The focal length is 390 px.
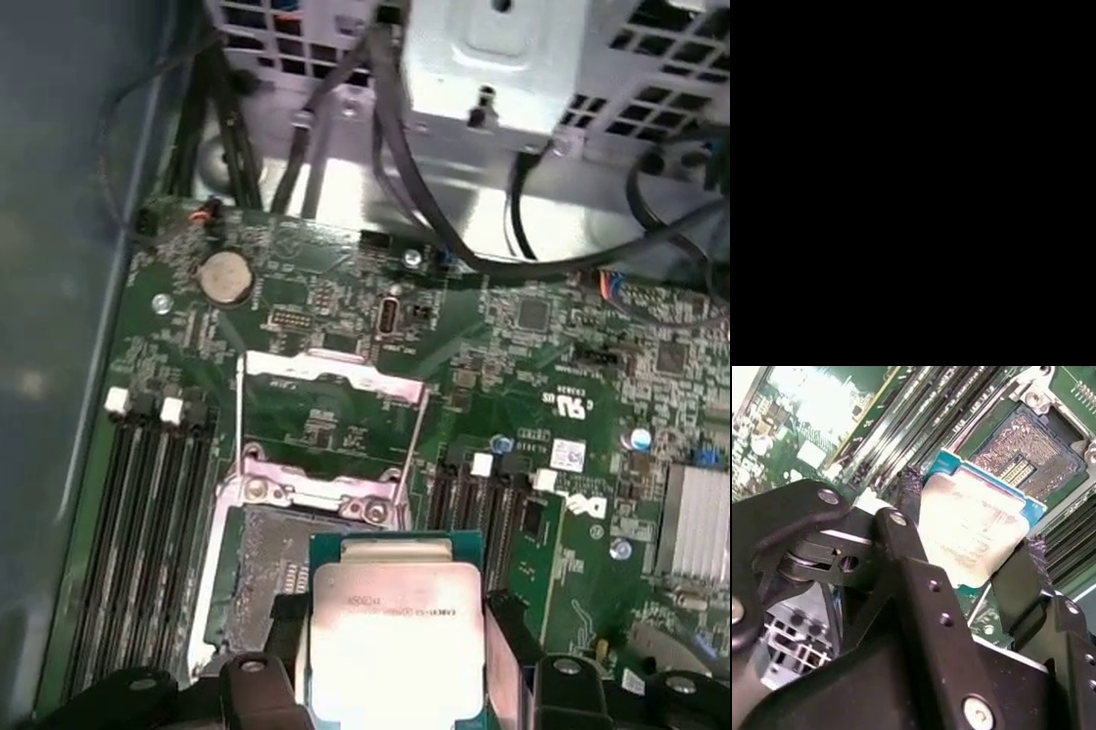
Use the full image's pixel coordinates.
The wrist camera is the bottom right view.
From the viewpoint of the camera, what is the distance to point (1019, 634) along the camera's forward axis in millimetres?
124

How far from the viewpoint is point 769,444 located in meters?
0.225

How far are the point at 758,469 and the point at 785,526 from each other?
166mm

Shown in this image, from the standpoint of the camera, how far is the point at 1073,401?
19.4cm

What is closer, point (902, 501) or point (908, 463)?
point (902, 501)

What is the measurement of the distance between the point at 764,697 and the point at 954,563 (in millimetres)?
102

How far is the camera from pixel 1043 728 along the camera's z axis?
2.89 inches

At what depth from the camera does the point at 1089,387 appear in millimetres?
190

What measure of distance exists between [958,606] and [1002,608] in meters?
0.063

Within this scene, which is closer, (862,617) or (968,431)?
(862,617)

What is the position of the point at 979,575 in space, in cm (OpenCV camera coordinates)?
(2.7, 1.1, 15.8)

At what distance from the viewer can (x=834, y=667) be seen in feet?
0.219

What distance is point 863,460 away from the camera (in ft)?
0.719

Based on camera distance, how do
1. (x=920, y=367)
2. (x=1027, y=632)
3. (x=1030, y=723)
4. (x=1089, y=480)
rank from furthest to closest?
(x=1089, y=480) > (x=920, y=367) > (x=1027, y=632) > (x=1030, y=723)

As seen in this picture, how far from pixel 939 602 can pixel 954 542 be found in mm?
70

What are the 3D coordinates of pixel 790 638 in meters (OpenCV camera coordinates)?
(-0.096, 0.071, 0.307)

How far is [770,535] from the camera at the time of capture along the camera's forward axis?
83 mm
